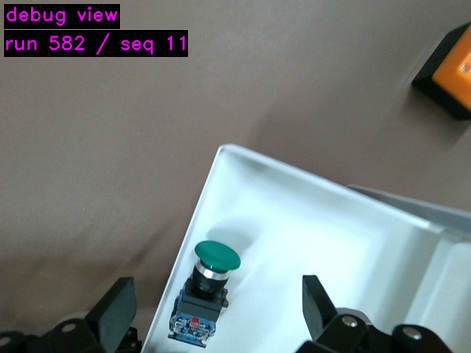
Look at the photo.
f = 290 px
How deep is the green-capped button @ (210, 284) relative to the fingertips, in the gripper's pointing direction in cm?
5.8 cm in the pointing direction.
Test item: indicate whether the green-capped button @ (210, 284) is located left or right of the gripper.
I'm going with left.
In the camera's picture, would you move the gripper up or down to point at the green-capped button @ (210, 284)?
Head down to aim at the green-capped button @ (210, 284).
